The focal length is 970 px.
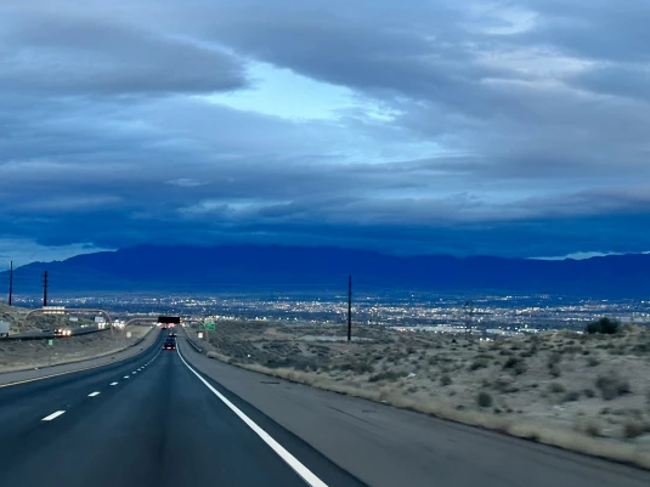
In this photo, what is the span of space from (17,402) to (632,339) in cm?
2563

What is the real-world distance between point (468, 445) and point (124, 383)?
2553cm

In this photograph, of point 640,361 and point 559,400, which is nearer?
point 559,400

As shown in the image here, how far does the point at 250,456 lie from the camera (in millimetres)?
14331

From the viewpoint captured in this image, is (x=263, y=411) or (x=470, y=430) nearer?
(x=470, y=430)

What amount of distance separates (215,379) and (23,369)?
14671 millimetres

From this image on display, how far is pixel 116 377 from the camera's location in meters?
44.5

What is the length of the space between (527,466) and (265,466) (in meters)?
3.46

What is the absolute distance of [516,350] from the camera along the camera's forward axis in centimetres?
4075

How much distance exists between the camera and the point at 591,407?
23151 millimetres

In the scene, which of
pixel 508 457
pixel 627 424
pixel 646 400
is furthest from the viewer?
pixel 646 400

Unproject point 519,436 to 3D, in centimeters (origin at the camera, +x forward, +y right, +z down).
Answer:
(1635, 326, 324)

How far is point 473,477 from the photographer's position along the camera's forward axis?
11.7m

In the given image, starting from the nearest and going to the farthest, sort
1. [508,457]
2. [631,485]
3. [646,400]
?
[631,485] < [508,457] < [646,400]

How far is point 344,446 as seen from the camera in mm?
15442

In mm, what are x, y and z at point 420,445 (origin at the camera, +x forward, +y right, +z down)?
(15102, 1486, 3123)

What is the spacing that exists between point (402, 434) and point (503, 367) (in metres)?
18.2

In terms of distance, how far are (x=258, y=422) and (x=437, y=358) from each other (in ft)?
78.8

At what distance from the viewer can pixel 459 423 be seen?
63.1 feet

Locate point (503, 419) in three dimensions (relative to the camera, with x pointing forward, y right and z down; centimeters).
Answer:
(1945, 356, 352)

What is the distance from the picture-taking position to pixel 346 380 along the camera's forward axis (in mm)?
39302

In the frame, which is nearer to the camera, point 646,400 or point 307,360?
point 646,400

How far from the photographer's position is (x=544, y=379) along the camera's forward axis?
30134 mm
